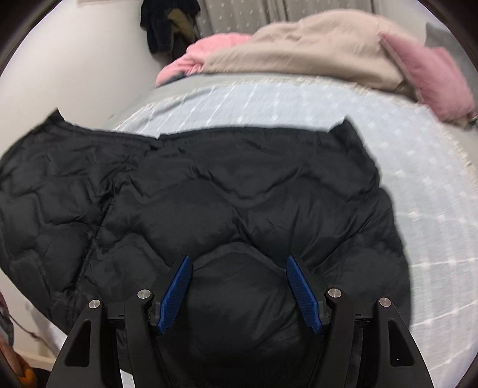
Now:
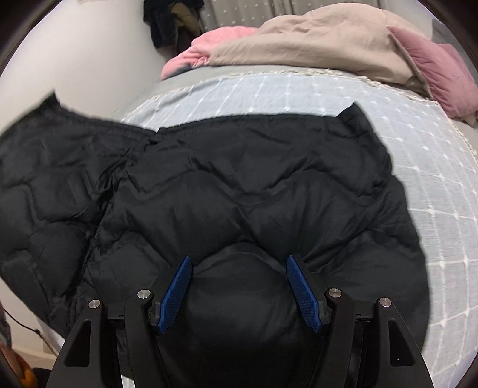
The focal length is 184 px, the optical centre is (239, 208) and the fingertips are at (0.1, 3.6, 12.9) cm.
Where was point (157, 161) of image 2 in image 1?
[159, 168]
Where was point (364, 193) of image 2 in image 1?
[352, 199]
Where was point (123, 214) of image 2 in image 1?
[126, 216]
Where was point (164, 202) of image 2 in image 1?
[165, 205]
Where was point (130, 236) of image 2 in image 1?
[131, 236]
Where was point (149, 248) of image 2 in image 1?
[148, 248]
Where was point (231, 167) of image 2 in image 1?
[228, 174]
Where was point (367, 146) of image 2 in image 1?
[357, 158]
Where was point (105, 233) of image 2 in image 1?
[107, 233]
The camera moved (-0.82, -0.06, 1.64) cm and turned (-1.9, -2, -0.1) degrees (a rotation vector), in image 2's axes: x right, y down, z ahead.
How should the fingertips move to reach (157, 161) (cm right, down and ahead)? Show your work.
In image 1: (159, 168)
Lens distortion: small
Corrected for the turn = (159, 168) rotated by (1.9, 2, 0.1) degrees = (166, 162)
Parallax in x = 166 - 157 = 9 px, too small to triangulate
Depth by eye ≈ 18.8 cm
Right of the camera ≈ -9.2 cm
Down from the camera ≈ -5.2 cm
Offset = (right, down, depth) - fingertips = (-9.2, -5.2, 18.8) - (0.1, 3.6, 12.9) = (-9.3, -8.8, 5.9) cm
If I closed now, would that point be between the fingertips? no
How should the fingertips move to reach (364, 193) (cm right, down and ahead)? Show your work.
In image 1: (352, 199)
Lens distortion: too large to triangulate
Depth by eye ≈ 13.8 cm
Right of the camera ≈ 11.2 cm
Down from the camera ≈ -1.3 cm
Offset = (right, down, depth) - fingertips = (11.2, -1.3, 13.8) - (0.1, 3.6, 12.9) = (11.1, -4.9, 0.9) cm
If I closed now, would that point be between the fingertips? no
